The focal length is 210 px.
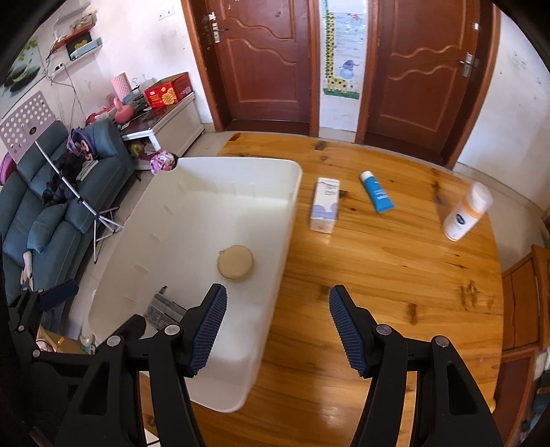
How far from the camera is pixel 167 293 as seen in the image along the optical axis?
0.941ft

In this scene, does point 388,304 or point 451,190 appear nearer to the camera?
point 388,304

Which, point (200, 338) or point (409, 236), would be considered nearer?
point (200, 338)

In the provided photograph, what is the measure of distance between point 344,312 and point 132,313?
34.1 centimetres

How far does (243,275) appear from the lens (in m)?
0.281

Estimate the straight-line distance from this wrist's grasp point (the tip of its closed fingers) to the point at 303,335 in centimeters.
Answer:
15.1

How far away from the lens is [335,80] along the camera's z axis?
108.1cm

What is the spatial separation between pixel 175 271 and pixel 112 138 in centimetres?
144.1

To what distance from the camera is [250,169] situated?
1.019 ft

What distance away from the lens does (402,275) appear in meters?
0.270

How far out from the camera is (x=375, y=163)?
392 mm

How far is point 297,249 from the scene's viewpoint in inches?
12.15

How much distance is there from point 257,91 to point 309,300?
5.814 ft

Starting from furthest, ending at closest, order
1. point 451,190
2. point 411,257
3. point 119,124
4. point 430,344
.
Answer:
point 119,124, point 451,190, point 411,257, point 430,344

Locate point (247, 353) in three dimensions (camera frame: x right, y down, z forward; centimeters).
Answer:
(-4.0, 15.1, 23.7)

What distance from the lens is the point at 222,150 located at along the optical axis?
45.2 cm

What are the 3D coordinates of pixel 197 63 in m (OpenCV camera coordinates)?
(-0.607, -1.291, 1.109)

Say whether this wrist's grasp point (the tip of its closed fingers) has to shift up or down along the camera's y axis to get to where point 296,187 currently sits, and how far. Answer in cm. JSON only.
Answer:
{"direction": "up", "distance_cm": 9.5}

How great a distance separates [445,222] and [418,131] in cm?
157.9

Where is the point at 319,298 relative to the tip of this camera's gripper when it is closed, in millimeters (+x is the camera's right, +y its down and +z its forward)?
(53, 48, 139)

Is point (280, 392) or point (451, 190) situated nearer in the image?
point (280, 392)

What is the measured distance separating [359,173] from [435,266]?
22.4 cm

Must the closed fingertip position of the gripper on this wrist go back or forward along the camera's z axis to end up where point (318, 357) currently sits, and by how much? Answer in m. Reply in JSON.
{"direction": "forward", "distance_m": 0.100}

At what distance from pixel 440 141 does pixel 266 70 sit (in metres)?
1.554

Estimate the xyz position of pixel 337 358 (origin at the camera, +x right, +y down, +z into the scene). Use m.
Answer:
(0.073, 0.155, 0.225)

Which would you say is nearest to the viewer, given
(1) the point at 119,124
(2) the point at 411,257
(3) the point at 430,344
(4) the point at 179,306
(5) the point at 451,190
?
(3) the point at 430,344

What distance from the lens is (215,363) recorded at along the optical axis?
0.231 m
